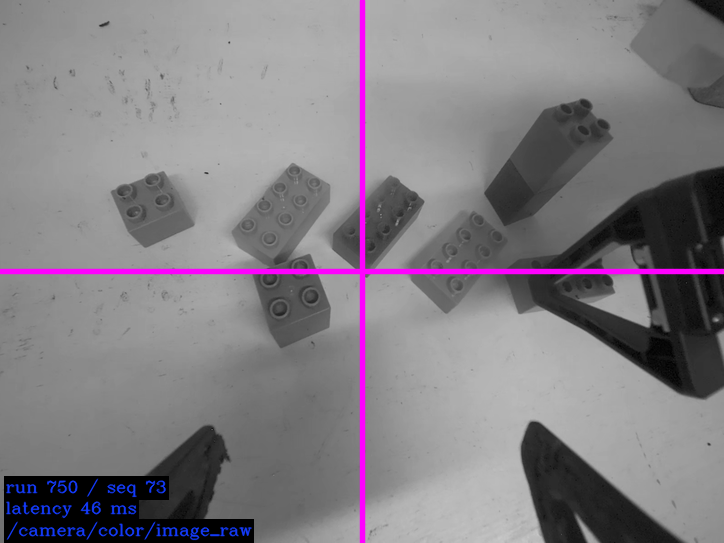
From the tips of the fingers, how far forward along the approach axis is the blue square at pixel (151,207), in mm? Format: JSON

{"value_mm": 118}

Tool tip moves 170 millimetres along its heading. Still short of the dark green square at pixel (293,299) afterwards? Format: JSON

{"value": false}

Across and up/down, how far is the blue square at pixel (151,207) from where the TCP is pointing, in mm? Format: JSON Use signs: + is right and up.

{"right_mm": -134, "up_mm": 35}

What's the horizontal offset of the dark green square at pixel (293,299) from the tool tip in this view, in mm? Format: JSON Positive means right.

{"right_mm": -40}

